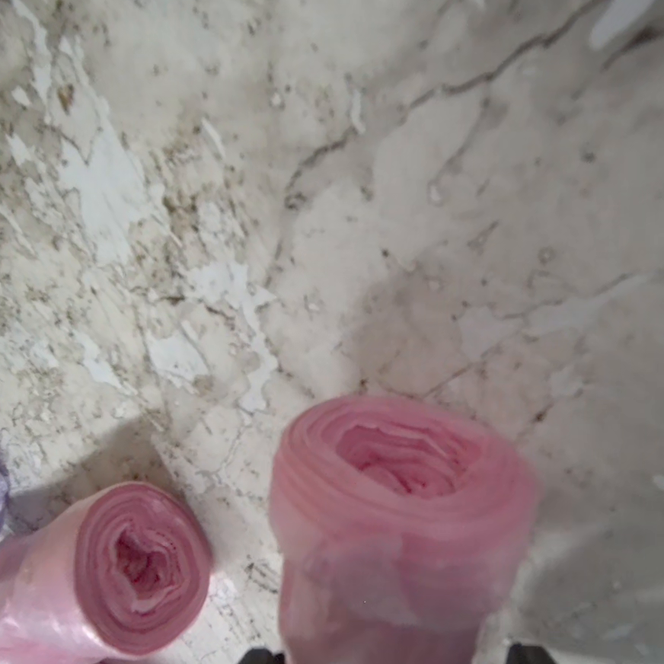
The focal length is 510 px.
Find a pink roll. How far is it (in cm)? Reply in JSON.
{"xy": [84, 592], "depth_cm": 11.0}
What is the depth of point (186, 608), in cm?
12.5
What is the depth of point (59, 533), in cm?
11.7
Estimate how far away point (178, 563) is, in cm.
12.7
